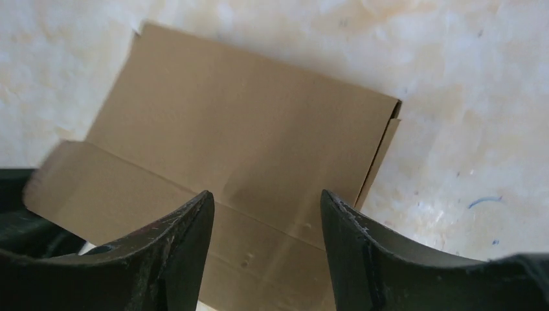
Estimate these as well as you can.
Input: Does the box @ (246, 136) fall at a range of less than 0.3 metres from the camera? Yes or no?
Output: yes
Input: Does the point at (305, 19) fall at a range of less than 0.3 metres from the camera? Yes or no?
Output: yes
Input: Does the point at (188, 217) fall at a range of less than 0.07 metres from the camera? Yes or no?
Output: no
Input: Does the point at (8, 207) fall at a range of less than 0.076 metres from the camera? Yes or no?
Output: no
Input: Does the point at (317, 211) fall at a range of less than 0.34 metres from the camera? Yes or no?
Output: yes
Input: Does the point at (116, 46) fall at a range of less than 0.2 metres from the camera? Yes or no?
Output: no
